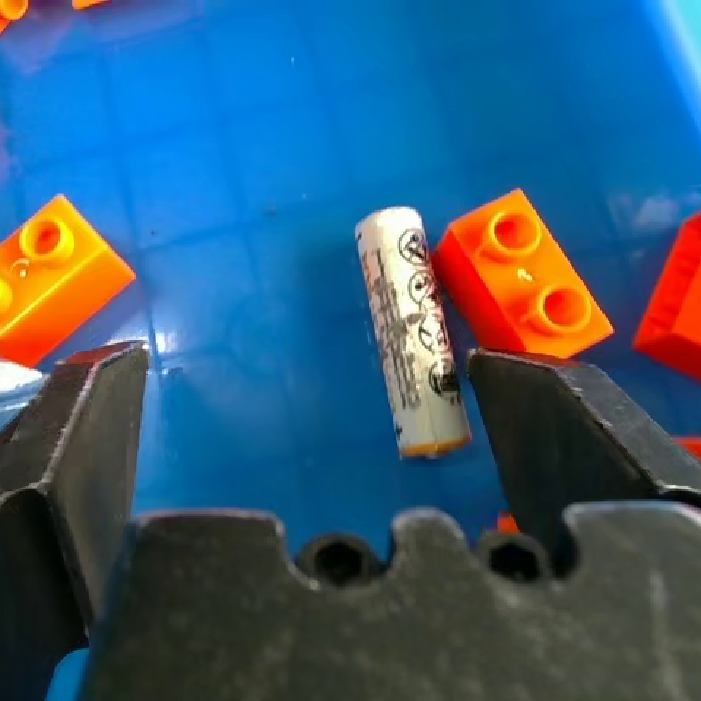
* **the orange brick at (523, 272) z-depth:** 101 millimeters
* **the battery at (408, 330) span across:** 13 millimeters
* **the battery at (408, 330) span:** 47 millimeters
